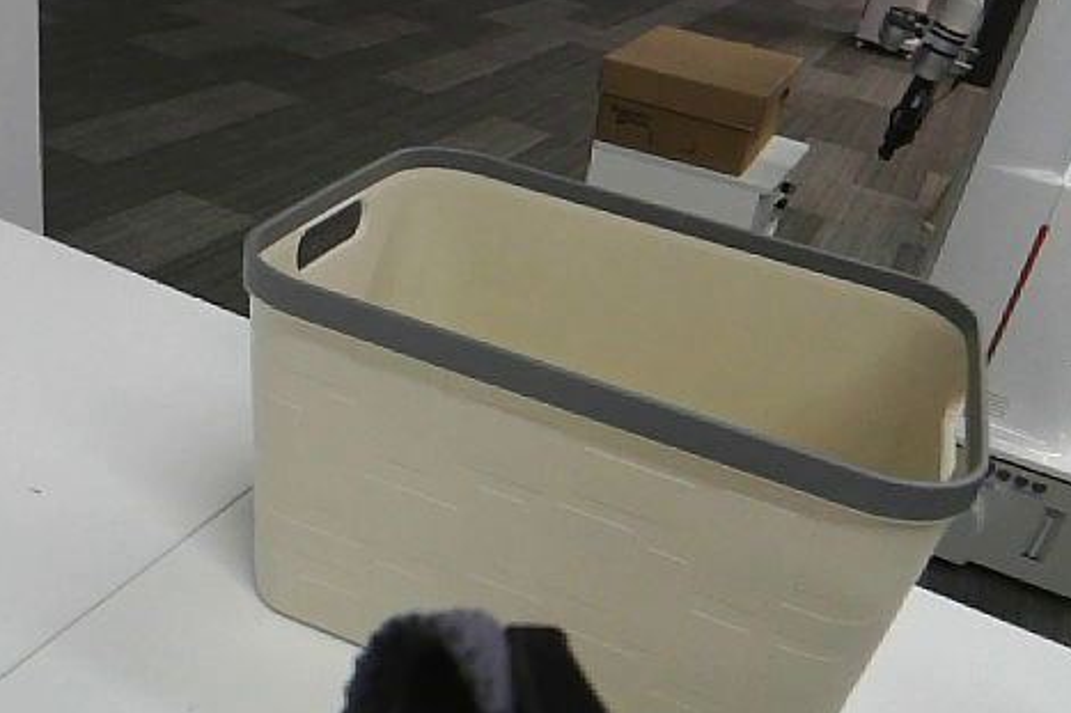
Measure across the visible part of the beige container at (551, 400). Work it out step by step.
True size ~ 32.1 cm
Edge pixels: (254, 304), (913, 576)
Apparent size = sqrt((913 - 254)**2 + (576 - 304)**2) = 713 px
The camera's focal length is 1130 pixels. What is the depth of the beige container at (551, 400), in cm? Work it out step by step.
Distance = focal length * true size / apparent size = 1130 * 32.1 / 713 = 50.9 cm
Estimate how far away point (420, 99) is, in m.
3.902
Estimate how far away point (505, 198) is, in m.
0.713
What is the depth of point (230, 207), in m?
2.890
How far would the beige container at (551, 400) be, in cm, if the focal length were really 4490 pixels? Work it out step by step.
Distance = focal length * true size / apparent size = 4490 * 32.1 / 713 = 202.1 cm
